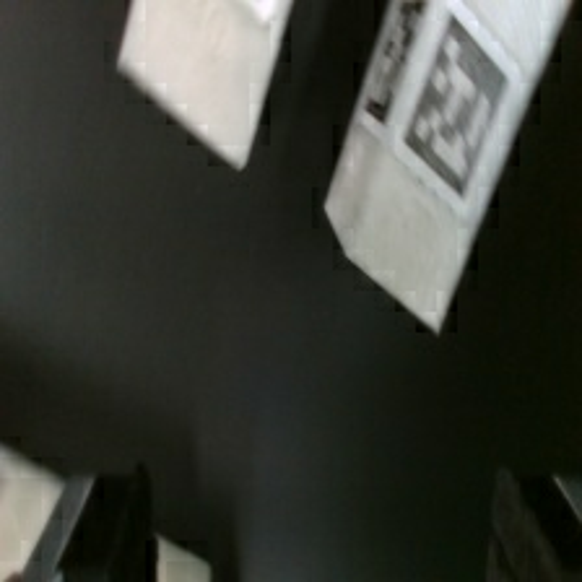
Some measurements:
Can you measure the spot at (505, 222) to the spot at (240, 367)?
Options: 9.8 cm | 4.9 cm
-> 9.8 cm
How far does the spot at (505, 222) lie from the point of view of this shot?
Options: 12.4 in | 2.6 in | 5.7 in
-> 5.7 in
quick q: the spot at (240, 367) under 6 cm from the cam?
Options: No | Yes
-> No
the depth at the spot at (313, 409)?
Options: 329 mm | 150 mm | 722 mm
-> 150 mm
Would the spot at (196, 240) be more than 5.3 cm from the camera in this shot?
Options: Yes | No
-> Yes
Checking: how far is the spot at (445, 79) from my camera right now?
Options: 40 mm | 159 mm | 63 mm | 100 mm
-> 100 mm
